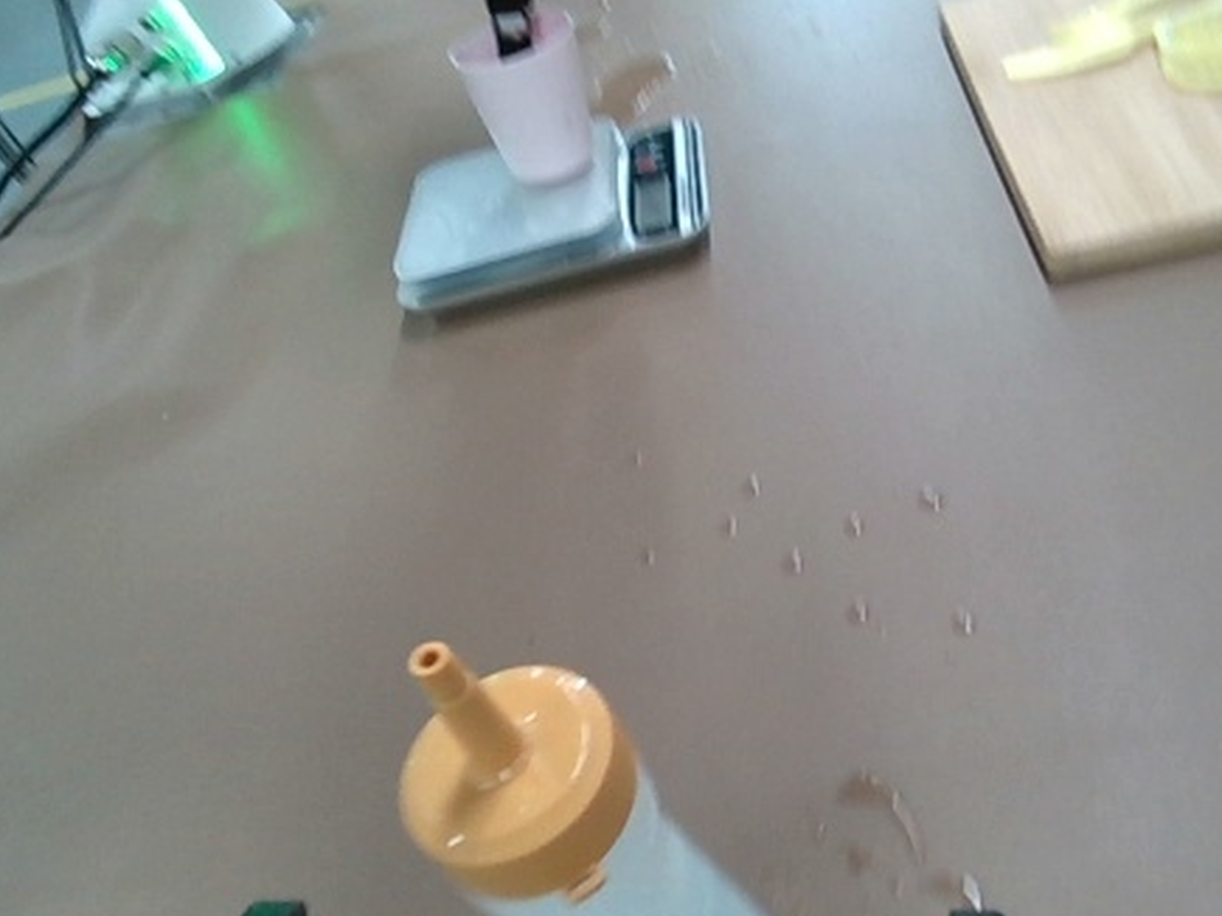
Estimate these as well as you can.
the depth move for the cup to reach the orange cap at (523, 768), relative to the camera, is closer
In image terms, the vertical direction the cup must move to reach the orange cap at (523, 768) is down.
